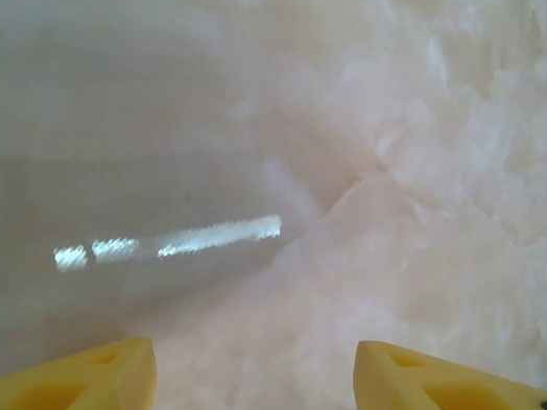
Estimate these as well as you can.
What depth would a depth sensor at the camera report for the spot at pixel (238, 54)?
(A) 0.386 meters
(B) 0.207 meters
(C) 0.111 meters
(D) 0.720 meters
(C)
Please report the distance between the lens and the spot at pixel (540, 249).
(A) 0.199 meters
(B) 0.104 meters
(C) 0.382 meters
(D) 0.054 meters
(A)
the depth at the spot at pixel (291, 76)?
(A) 0.060 meters
(B) 0.121 meters
(B)
How far off is the spot at pixel (373, 331) from whoever took this picture?
(A) 0.140 meters
(B) 0.292 meters
(C) 0.611 meters
(A)
The spot at pixel (312, 217) or the spot at pixel (7, 243): which one is nearer the camera?
(A) the spot at pixel (7, 243)
(B) the spot at pixel (312, 217)
(A)
